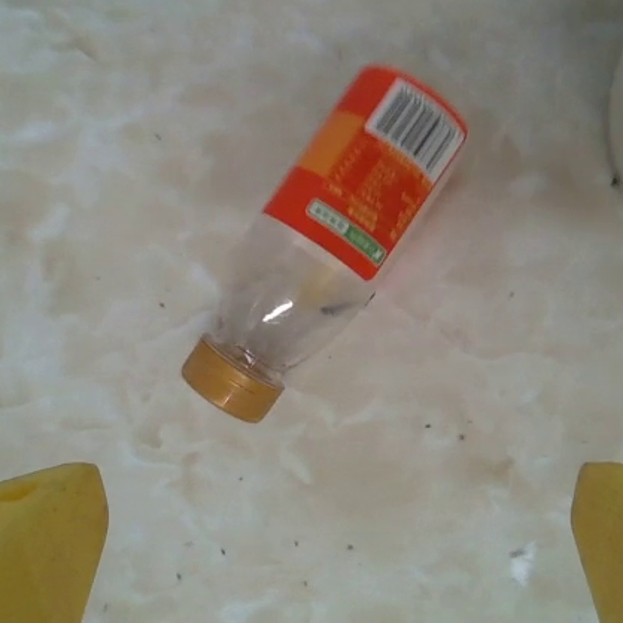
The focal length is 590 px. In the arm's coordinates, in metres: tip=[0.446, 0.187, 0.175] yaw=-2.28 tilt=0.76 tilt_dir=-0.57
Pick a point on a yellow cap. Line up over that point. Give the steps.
Yellow cap: pixel (227, 383)
Going straight down, the gripper lands at: (389, 469)
Error right in the image ~ -0.059 m
Error up in the image ~ 0.031 m
Image right, in the arm's axes = (cos(yaw), sin(yaw)) = (cos(-2.28), sin(-2.28)) = (-0.651, -0.759)
Image up, in the arm's axes = (-sin(yaw), cos(yaw)) = (0.759, -0.651)
Move = error right * image right + error up * image up = -0.059 * (-0.651, -0.759) + 0.031 * (0.759, -0.651) = (0.062, 0.025) m
New position = tip + move = (0.446, 0.187) + (0.062, 0.025) = (0.508, 0.212) m
Distance to move = sqrt(0.062**2 + 0.025**2) = 0.067 m
Already lined up (within 0.02 m)? 0.067 >= 0.02, so no
